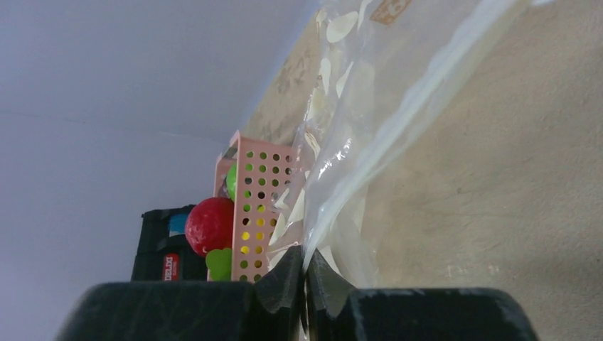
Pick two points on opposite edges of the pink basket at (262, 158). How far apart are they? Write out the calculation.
True span ≈ 12.9 cm
Opposite edges: (232, 257), (260, 140)
Span in pixels = √((260 − 232)² + (257 − 140)²) = 120 px
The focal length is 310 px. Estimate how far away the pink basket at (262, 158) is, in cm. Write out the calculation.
Depth = focal length × true span ÷ span in pixels = 310 × 12.9 ÷ 120 = 33.3 cm
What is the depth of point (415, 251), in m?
0.196
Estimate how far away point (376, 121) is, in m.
0.234
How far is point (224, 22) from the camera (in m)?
0.450
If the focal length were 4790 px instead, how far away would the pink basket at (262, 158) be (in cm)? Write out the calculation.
Depth = focal length × true span ÷ span in pixels = 4790 × 12.9 ÷ 120 = 514.9 cm
